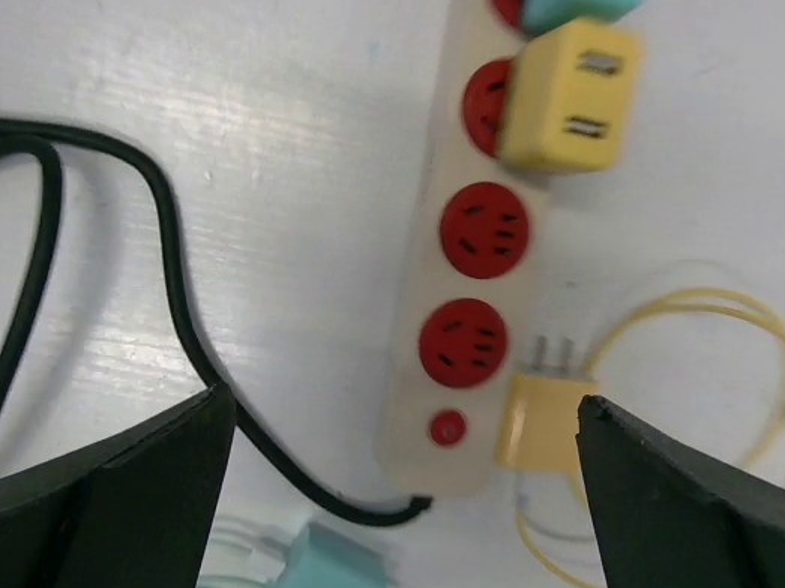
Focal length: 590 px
What vertical direction in the picture is the yellow charger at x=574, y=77 from the beige power strip, up or down?
Answer: up
From the camera's view, to reach the yellow charger, which way must the beige power strip travel horizontally?
Answer: right
